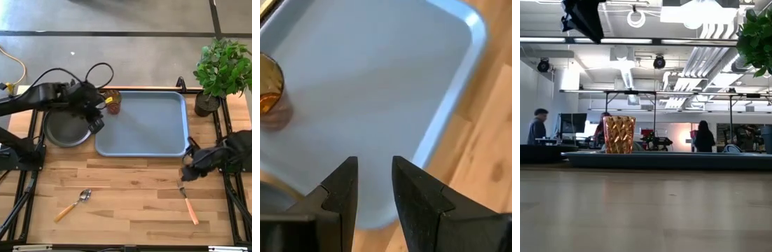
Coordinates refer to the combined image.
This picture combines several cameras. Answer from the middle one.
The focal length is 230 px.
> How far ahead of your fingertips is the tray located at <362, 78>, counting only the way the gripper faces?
Around 31.1 cm.
